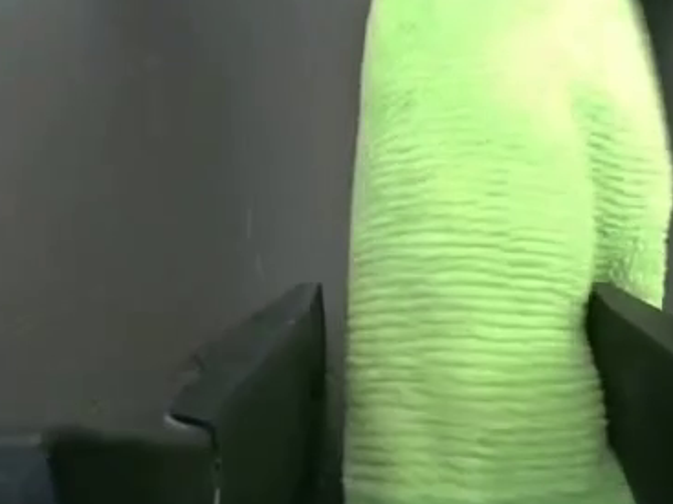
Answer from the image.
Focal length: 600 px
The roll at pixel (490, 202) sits 0.02 meters from the gripper's fingertips.
